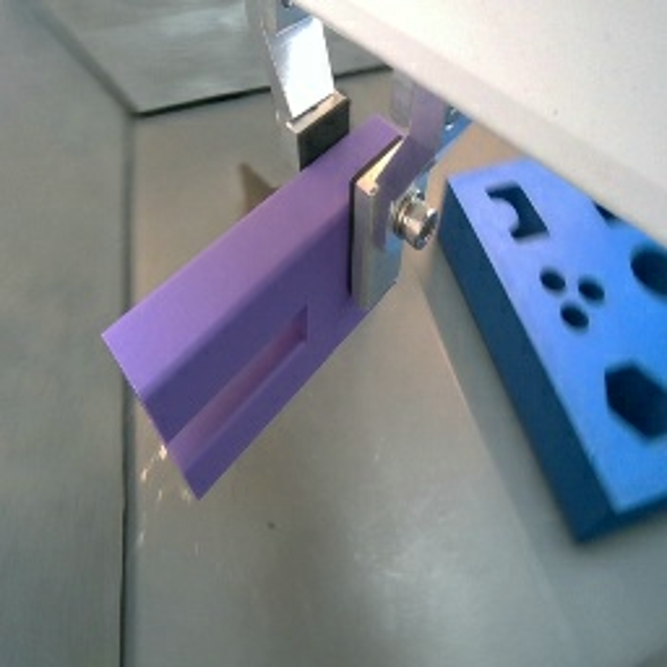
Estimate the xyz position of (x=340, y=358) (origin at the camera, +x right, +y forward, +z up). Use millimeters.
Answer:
(11, 326, -15)

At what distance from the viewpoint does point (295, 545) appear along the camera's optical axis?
26.1 cm

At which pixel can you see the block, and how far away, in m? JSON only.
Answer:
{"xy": [235, 334], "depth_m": 0.108}

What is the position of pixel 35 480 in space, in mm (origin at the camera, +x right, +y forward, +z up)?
(-170, 236, -65)

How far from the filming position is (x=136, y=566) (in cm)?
25.6

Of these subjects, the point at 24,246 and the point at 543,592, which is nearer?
the point at 543,592

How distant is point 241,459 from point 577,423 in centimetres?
21.8

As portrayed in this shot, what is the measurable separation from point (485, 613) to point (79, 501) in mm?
251

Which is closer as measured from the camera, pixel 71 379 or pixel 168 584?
pixel 168 584

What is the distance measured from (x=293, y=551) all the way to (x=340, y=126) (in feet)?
0.661

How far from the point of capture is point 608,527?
246 mm

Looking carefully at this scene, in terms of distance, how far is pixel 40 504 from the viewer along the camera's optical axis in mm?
232

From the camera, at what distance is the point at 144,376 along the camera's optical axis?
0.094 meters

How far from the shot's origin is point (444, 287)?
35.9 cm

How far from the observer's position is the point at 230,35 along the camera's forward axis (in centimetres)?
49.6

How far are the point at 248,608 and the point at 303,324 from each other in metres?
0.171

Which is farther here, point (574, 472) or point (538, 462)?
point (538, 462)

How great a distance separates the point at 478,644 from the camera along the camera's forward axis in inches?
9.19
